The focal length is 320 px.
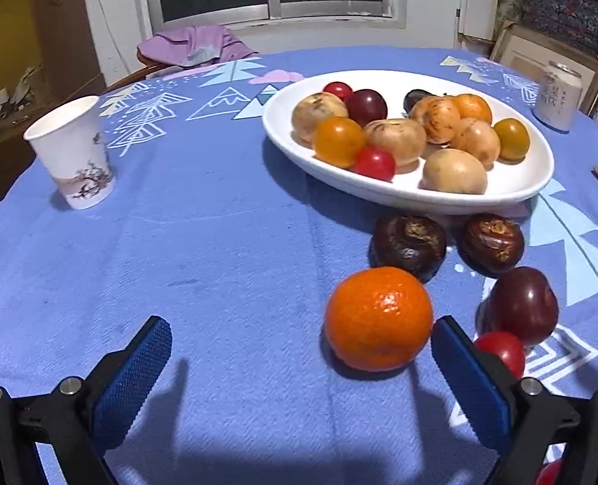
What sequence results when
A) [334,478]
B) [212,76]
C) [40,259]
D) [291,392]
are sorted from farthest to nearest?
[212,76], [40,259], [291,392], [334,478]

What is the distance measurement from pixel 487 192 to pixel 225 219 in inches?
7.59

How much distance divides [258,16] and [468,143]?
1.36 m

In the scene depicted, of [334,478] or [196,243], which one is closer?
[334,478]

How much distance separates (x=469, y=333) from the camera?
0.463 feet

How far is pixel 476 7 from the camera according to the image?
1.02 metres

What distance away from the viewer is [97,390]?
63 mm

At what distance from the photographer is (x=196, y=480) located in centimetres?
9.9

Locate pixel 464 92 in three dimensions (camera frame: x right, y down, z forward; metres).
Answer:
(0.191, -0.172, 0.299)

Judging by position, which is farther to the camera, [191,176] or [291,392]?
[191,176]

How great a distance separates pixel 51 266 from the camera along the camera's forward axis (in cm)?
18.2

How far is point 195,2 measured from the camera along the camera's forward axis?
1.07 metres

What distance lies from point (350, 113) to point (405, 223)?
0.433 feet

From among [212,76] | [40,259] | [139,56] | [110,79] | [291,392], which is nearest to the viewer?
[291,392]

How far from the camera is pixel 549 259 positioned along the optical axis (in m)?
0.17

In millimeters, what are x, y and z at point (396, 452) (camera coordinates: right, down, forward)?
(40, 87, 106)

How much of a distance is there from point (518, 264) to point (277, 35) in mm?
1358

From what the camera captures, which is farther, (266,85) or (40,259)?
(266,85)

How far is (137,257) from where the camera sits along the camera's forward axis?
18.8cm

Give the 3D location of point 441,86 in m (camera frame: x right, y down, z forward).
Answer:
(0.167, -0.182, 0.311)

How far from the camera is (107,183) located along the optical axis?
9.46 inches

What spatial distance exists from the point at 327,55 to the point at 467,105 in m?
0.34

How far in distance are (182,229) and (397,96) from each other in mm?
275
